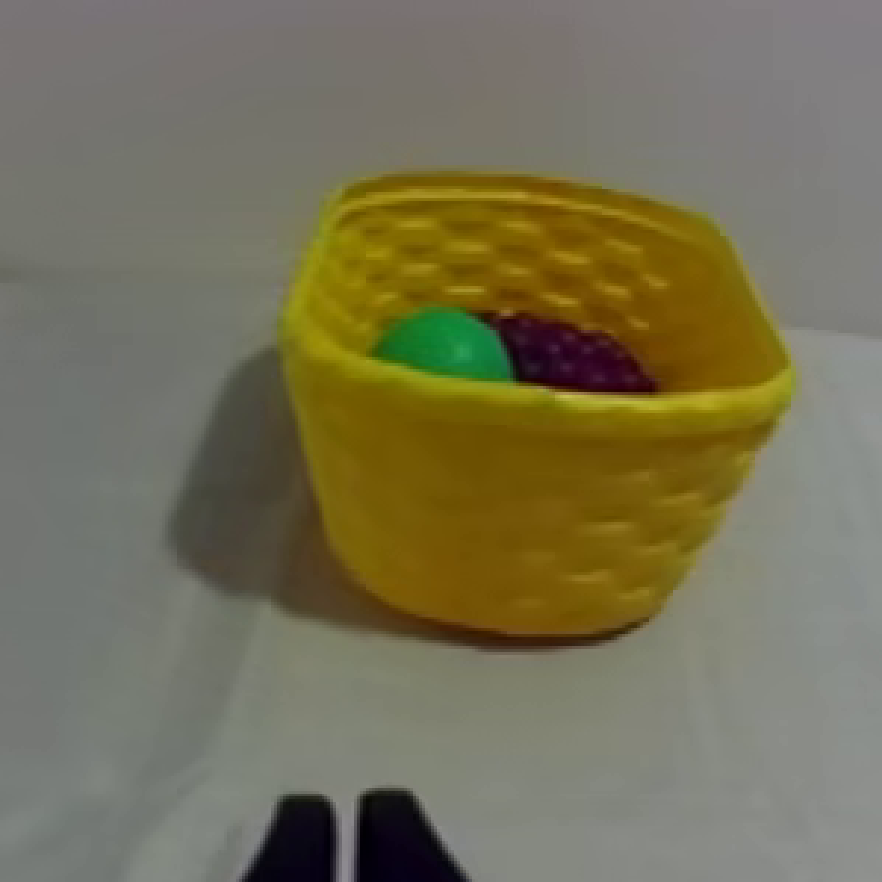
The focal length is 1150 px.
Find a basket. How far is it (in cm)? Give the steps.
Position in the image: (535, 488)
Edges: (293, 404), (789, 404)
Apparent size = 789 - 293 = 496 px
True size ≈ 17.6 cm
Distance = focal length × true size / apparent size = 1150 × 17.6 / 496 = 40.8 cm
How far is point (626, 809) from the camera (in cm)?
36.5
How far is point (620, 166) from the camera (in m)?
0.646
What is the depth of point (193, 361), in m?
0.625
